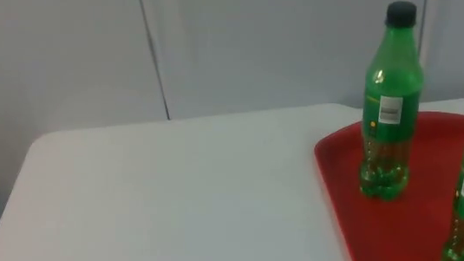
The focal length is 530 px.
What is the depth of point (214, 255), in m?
0.62
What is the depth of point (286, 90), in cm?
83.2
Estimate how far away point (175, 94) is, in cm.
81.9
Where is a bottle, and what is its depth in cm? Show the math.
Position in the image: (394, 75)
Endpoints: (364, 95), (418, 103)
Span in the image = √((418 − 364)² + (103 − 95)²) = 55 px
Real span ≈ 5.8 cm
Distance = focal length × real span / span in the image = 530 × 5.8 / 55 = 55.9 cm
